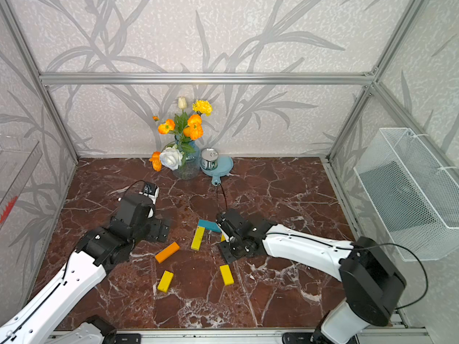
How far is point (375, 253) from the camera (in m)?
0.472
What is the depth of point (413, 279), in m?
0.823
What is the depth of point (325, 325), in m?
0.635
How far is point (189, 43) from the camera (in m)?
0.896
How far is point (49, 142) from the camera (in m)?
1.073
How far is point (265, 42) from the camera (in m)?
0.895
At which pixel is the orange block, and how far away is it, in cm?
(172, 249), 94.0 cm
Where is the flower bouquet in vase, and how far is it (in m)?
(182, 155), 0.848 m
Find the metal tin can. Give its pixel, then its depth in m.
(210, 156), 1.163 m
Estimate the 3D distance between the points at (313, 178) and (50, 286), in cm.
105.2
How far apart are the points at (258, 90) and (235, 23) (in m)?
0.263
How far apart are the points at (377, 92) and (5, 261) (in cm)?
135.6
